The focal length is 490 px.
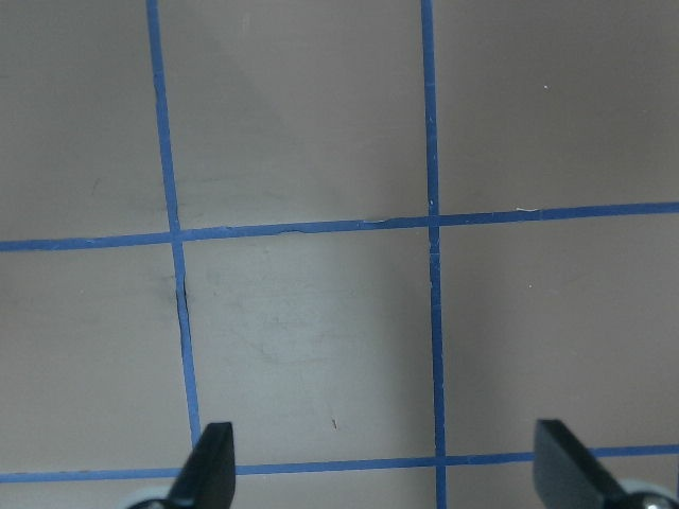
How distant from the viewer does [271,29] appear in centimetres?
43.1

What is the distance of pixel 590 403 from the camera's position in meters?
0.475

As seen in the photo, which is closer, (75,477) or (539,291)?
(539,291)

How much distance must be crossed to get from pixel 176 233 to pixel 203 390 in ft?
0.508

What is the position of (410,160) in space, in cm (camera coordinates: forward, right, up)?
(44.5, 6.0, 8.4)

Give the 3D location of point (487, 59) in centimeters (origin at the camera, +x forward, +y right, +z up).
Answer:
(43.2, 12.6, 17.1)

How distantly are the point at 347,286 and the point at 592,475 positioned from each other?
13.93 inches

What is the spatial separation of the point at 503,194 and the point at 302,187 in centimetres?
18.3

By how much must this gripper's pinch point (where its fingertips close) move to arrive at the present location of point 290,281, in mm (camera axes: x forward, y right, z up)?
(302, -63, 32)

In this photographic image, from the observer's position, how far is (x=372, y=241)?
1.495 feet

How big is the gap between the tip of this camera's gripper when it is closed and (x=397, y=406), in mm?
333

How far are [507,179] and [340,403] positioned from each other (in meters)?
0.264

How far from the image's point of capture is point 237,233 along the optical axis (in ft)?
1.498

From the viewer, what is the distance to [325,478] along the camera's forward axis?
1.606 ft

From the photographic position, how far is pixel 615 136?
43.9 cm

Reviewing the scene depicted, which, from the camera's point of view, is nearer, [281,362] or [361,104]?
[361,104]

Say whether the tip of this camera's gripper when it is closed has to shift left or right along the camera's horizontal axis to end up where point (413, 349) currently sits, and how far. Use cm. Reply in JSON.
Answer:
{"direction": "right", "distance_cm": 5.4}

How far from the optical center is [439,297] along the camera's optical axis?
46.2cm

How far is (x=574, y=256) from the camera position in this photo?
455 millimetres

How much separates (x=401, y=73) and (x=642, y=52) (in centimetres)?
21.2

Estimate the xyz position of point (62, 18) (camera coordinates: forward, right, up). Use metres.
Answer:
(0.432, -0.249, 0.208)

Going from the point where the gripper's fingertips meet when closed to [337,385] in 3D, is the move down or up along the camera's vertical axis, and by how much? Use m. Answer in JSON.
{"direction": "down", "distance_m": 0.070}

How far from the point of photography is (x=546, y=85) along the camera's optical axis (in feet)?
1.424

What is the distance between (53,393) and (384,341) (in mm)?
329
